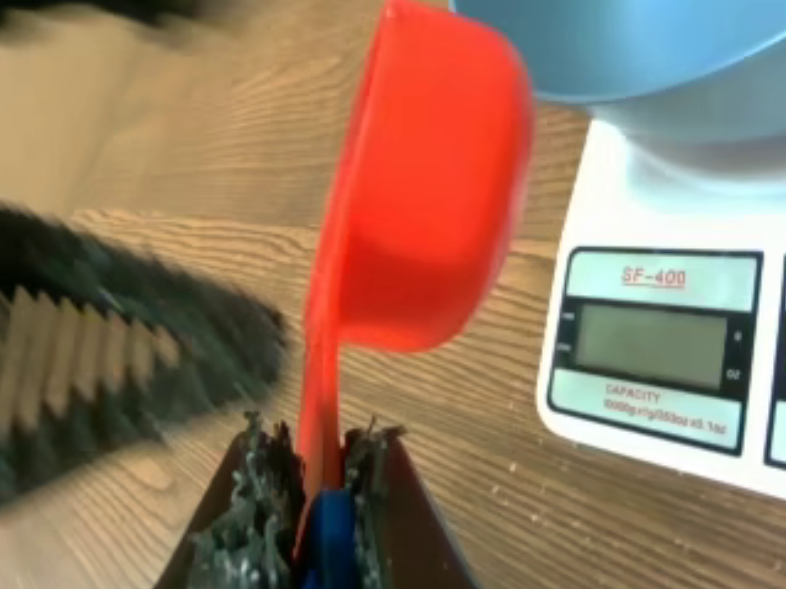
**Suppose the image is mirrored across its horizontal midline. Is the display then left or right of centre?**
Right.

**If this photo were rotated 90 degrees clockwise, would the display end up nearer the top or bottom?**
Bottom.

